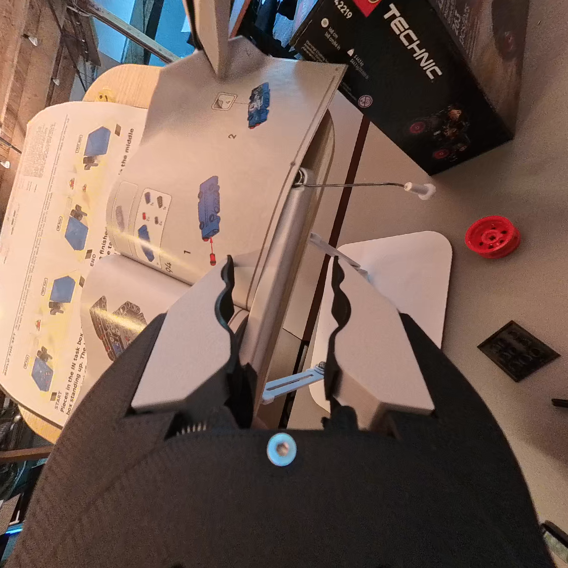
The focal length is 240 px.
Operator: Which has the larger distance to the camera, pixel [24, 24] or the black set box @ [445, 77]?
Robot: pixel [24, 24]
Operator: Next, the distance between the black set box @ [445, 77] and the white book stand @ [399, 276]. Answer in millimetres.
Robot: 168
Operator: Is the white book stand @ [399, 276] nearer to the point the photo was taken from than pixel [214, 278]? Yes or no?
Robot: No.
